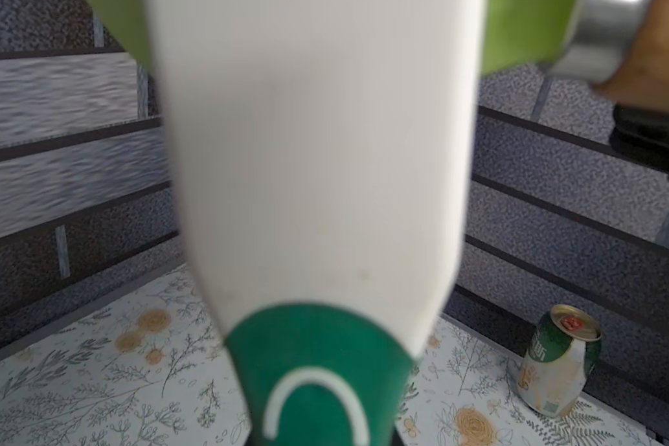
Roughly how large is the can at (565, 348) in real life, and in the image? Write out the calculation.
True size: about 12.3 cm
Edges: (528, 404), (588, 315)
Size in pixels = sqrt((588 - 528)^2 + (404 - 315)^2) = 107 px
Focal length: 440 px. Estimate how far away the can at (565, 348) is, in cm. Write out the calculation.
Distance from the camera = focal length * true size / size in pixels = 440 * 12.3 / 107 = 50.6 cm
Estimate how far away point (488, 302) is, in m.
0.680
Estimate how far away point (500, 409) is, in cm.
52.4
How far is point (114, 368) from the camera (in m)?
0.483
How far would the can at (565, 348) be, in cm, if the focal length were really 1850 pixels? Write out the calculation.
Distance from the camera = focal length * true size / size in pixels = 1850 * 12.3 / 107 = 212.7 cm
